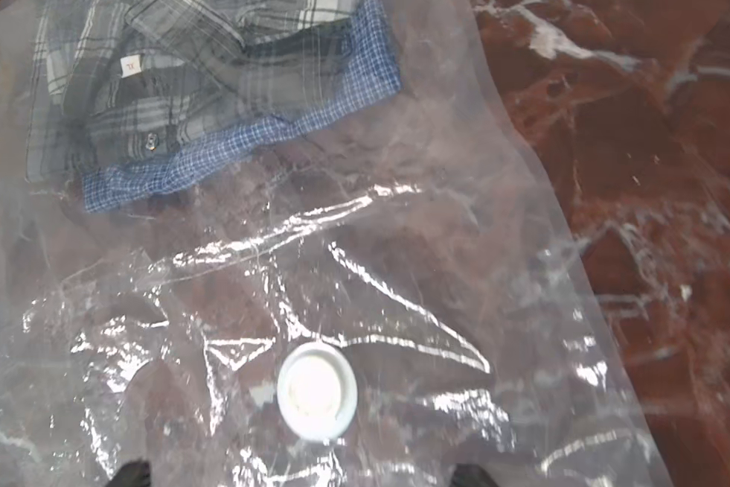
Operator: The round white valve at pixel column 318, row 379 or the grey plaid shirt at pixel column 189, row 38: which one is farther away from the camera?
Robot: The grey plaid shirt, I'd say.
